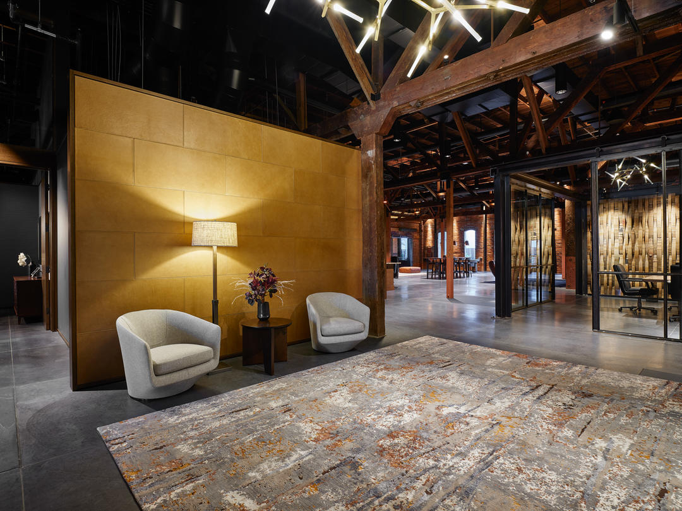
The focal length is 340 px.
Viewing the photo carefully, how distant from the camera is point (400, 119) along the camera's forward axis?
8.37m

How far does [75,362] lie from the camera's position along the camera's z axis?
3.36 metres

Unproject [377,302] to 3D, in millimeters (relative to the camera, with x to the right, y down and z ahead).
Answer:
(584, 756, 5473)

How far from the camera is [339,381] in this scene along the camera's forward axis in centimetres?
352

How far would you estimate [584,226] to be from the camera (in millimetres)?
10555

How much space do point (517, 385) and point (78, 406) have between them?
160 inches

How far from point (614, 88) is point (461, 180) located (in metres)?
7.24

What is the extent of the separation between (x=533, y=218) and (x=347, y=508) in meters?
8.41

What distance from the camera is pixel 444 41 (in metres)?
4.93

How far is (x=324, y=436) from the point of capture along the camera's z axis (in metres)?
2.43

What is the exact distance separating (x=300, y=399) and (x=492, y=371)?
84.3 inches

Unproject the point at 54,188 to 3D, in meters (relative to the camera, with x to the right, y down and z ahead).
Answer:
(-4.92, -1.16, 5.85)

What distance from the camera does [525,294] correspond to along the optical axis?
27.6 feet

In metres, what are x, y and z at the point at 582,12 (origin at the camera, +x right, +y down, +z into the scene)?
(2.43, -2.44, 3.42)

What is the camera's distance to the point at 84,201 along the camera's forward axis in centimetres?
339

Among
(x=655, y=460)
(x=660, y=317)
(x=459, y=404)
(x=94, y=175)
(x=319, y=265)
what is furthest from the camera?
(x=660, y=317)

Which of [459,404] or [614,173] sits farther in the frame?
[614,173]

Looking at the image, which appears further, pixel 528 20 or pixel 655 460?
pixel 528 20

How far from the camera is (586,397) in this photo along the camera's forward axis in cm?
306

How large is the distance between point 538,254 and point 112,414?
9.09 meters

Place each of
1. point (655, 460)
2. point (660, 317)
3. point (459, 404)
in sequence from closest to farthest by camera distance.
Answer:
point (655, 460) < point (459, 404) < point (660, 317)

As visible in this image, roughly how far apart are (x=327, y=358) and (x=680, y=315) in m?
5.34

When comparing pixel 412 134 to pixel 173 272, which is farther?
pixel 412 134
